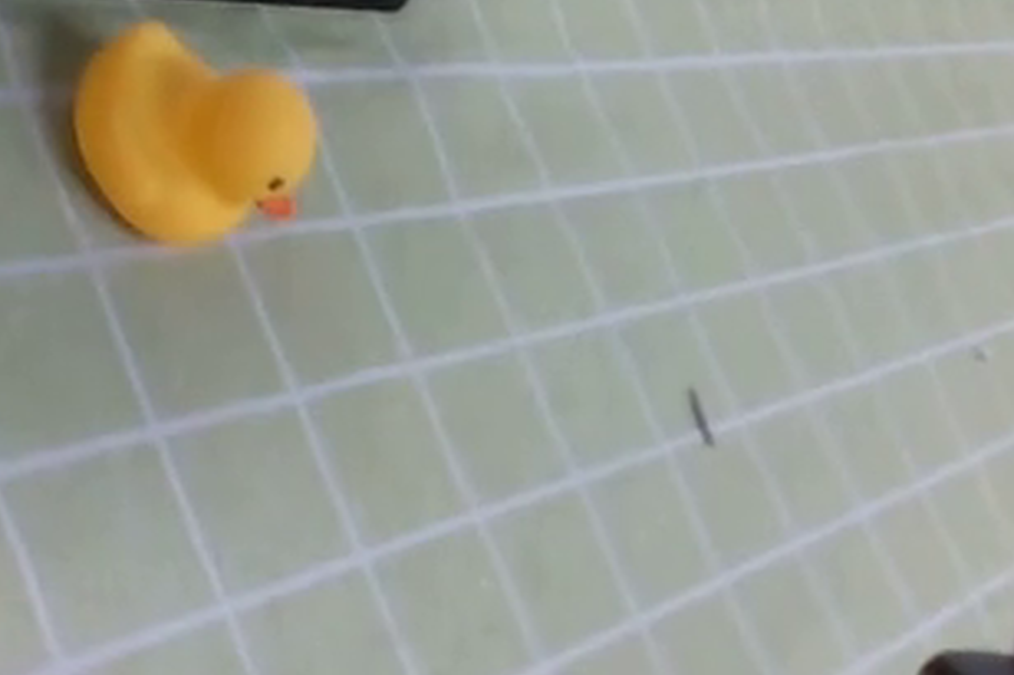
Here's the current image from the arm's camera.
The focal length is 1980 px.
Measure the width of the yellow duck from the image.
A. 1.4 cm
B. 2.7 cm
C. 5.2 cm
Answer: C.
